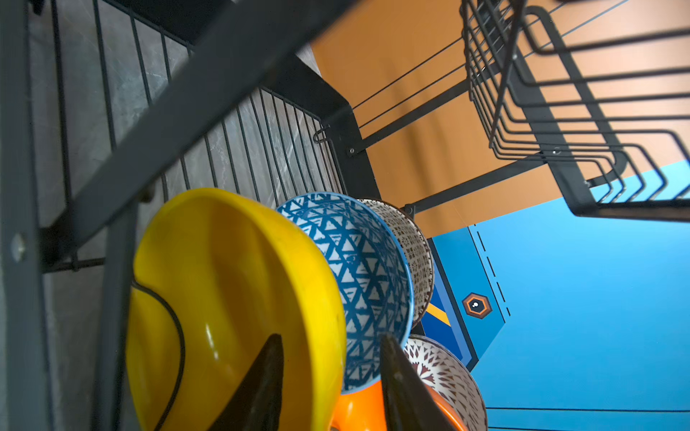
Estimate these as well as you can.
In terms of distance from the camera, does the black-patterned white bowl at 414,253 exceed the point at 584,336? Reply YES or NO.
NO.
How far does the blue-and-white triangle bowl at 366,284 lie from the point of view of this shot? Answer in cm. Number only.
15.5
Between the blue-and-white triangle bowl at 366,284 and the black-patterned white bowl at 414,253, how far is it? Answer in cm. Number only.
5.6
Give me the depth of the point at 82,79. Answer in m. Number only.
0.143
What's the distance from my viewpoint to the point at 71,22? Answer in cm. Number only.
14.7
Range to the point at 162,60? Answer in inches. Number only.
7.5
